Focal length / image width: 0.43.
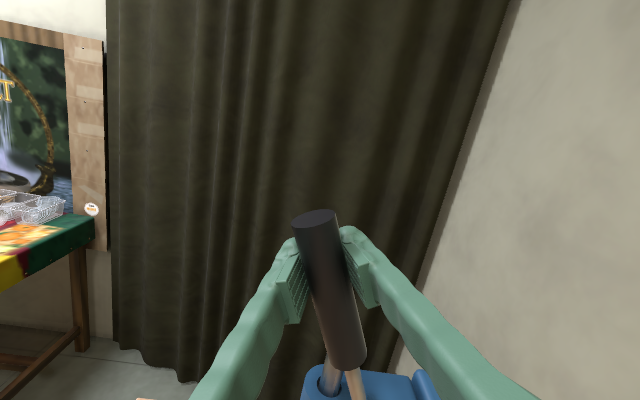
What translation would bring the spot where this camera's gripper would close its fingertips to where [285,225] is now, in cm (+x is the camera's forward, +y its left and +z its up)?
(86.1, 12.8, -5.8)

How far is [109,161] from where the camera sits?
4.066 ft

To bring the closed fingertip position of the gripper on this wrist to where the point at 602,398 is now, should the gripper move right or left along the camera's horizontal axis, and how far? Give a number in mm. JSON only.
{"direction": "right", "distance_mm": 369}

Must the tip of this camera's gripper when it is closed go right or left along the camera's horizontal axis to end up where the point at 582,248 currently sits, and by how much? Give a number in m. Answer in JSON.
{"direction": "right", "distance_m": 0.398}

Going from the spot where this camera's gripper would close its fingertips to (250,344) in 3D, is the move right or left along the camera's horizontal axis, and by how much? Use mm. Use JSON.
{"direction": "left", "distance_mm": 29}

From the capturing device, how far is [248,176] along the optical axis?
1024mm

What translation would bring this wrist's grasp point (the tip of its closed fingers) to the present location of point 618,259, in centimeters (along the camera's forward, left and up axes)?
(21.3, -40.1, -4.6)

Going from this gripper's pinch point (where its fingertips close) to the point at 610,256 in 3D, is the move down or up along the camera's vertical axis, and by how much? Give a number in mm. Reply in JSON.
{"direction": "down", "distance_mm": 44}

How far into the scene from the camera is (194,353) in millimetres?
1341

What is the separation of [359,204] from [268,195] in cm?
32.2

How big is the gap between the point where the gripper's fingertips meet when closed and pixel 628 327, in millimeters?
450

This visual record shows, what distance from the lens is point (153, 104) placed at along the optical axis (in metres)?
1.082

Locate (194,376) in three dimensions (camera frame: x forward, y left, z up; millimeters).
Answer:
(1383, 607, -854)

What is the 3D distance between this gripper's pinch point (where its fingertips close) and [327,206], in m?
0.792

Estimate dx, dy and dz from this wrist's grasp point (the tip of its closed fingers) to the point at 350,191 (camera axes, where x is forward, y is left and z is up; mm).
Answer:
(736, -94, 61)

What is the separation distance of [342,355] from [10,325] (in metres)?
2.195

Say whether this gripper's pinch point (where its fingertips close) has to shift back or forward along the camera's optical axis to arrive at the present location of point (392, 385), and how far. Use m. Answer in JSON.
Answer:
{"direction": "forward", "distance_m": 0.065}

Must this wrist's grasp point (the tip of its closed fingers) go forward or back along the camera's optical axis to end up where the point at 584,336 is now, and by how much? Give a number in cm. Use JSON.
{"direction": "forward", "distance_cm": 23.9}

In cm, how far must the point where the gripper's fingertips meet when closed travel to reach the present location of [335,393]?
12.5

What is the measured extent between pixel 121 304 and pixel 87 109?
909 mm
